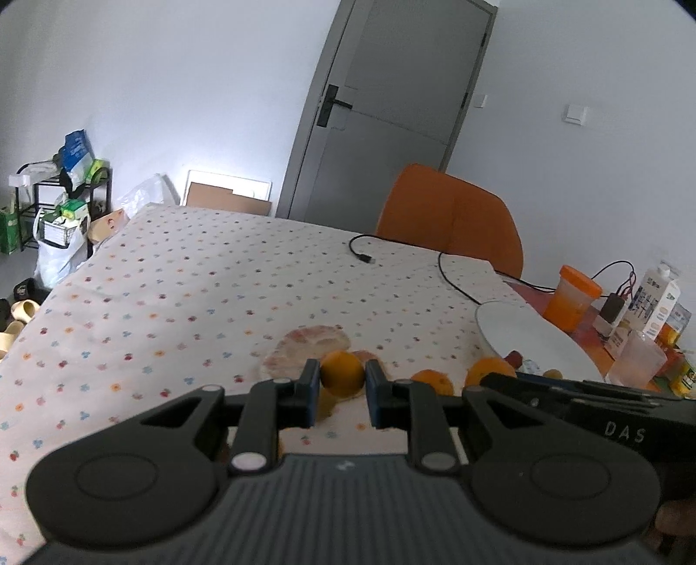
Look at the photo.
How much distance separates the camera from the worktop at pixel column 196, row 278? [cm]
about 32.0 centimetres
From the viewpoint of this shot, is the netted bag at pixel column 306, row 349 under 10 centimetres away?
no
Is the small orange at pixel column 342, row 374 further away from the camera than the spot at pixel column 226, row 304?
no
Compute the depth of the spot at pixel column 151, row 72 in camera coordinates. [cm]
about 116.3 centimetres
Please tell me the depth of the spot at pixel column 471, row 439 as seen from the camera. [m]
about 0.080 metres
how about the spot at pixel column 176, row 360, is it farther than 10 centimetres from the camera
yes
